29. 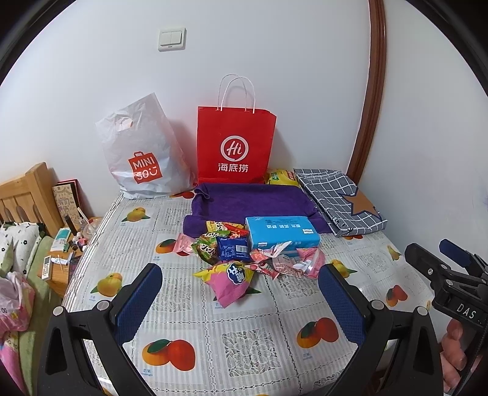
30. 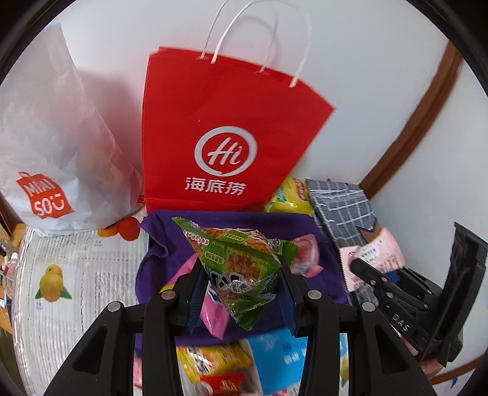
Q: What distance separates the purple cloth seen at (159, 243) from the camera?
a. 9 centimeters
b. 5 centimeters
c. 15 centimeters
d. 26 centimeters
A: d
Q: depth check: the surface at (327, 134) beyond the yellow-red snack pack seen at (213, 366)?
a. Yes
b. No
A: a
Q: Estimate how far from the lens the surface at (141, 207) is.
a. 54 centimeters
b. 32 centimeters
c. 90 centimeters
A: b
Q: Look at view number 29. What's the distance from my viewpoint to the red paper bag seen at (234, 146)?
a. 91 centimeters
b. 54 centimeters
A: b
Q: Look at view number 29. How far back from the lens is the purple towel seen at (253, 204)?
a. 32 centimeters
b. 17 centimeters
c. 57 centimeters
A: c
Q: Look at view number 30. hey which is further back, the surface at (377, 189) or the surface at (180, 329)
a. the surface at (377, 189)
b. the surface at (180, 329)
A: a
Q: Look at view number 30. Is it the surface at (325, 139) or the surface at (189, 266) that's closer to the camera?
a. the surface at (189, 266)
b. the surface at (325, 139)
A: a
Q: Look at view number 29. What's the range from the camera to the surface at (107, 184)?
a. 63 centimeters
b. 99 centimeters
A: a
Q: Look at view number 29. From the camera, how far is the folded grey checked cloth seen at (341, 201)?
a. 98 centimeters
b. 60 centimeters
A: b
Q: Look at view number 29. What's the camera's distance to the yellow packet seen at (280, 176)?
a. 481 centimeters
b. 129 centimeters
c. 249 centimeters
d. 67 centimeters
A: d
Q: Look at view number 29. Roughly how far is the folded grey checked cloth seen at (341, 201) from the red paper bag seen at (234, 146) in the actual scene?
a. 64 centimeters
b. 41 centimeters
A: b
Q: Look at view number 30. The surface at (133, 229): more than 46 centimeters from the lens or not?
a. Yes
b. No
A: b
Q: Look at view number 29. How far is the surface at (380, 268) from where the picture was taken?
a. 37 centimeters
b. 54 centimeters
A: a
